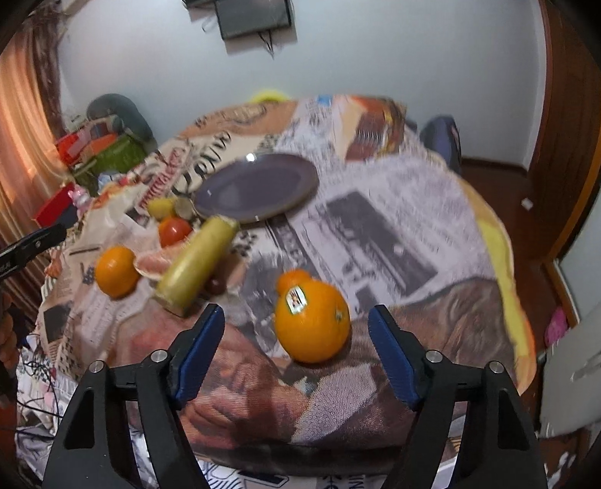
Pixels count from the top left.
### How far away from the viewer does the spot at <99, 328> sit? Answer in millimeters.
195

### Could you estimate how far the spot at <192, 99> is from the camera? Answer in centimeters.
120.5

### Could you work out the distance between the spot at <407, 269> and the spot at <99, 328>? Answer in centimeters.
36.2

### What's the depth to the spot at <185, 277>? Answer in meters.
0.197

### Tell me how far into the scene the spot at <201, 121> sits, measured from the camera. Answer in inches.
23.7

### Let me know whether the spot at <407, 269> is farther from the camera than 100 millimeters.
yep

